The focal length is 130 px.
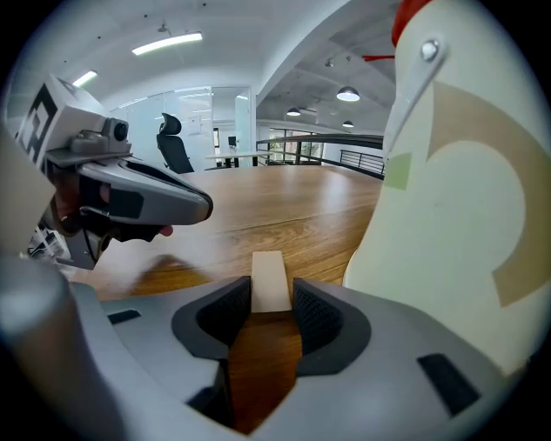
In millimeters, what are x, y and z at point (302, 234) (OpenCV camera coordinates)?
(38, 20, 183)

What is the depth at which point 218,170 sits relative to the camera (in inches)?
23.60

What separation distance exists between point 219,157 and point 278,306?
5.497 ft

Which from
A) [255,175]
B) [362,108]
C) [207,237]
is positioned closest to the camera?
[207,237]

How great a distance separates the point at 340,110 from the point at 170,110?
6.880 m

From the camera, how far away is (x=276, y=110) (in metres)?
4.998

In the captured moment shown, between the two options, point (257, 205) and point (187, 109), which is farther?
point (187, 109)

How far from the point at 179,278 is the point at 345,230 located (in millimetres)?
227

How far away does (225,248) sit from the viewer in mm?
156

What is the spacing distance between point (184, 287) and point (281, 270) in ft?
0.317

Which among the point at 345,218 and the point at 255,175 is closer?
the point at 345,218

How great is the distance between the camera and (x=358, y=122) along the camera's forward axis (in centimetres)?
501.7

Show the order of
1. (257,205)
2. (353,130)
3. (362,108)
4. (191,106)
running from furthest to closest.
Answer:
(353,130) > (362,108) > (191,106) > (257,205)

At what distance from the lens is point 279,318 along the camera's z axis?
90 millimetres

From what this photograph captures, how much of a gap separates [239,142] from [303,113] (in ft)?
12.107

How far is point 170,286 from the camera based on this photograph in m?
0.102

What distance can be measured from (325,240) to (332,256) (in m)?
0.029

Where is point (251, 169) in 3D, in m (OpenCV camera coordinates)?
(-0.112, -0.244, 0.592)

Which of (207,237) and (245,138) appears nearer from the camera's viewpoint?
(207,237)

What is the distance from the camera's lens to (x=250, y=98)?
8.234ft

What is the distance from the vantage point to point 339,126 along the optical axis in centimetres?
534.7

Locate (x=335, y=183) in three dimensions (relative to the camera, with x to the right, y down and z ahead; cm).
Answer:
(20.9, -12.6, 42.3)

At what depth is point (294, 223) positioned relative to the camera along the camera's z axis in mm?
205
